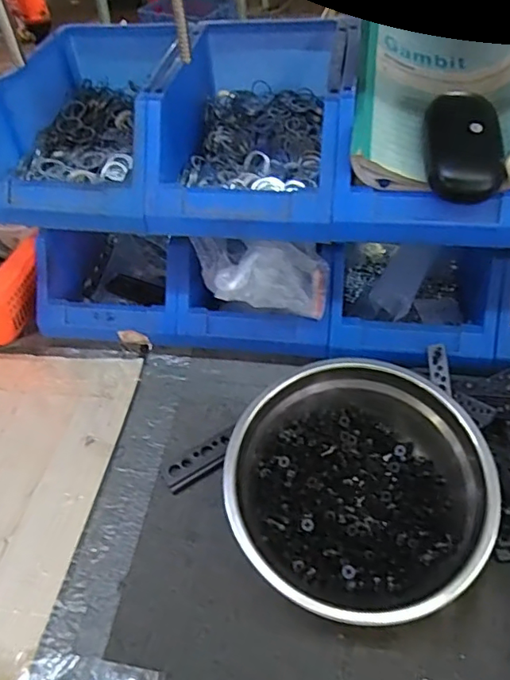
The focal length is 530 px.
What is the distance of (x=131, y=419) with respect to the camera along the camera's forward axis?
0.52 meters

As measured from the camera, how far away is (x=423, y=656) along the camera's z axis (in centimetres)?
36.4

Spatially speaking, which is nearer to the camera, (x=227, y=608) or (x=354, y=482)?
(x=227, y=608)

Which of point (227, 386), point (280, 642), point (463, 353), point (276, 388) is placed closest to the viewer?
point (280, 642)

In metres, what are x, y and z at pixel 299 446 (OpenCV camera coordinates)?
(0.037, 0.090, 0.445)

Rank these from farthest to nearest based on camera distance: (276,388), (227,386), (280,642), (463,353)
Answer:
(227,386) > (463,353) > (276,388) > (280,642)

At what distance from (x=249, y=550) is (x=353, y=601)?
86 mm

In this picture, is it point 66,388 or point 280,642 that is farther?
point 66,388

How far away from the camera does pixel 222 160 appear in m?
0.50

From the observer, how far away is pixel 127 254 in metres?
0.65

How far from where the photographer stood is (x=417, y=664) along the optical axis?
36.1 cm

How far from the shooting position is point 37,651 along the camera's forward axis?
38.4 centimetres

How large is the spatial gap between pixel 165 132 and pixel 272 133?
12.8cm

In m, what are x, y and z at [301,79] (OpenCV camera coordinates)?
(0.049, -0.275, 0.557)

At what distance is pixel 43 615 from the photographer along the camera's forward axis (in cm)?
40.2

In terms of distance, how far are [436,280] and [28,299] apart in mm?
469

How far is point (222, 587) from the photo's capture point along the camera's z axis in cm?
40.9

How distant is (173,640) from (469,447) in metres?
0.26

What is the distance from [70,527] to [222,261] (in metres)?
0.27

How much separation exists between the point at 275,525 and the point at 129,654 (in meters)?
0.14

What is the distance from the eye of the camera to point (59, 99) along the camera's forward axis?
555 millimetres

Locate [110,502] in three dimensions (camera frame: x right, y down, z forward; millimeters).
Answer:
(-127, 143, 464)

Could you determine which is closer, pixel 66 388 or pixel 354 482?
pixel 354 482
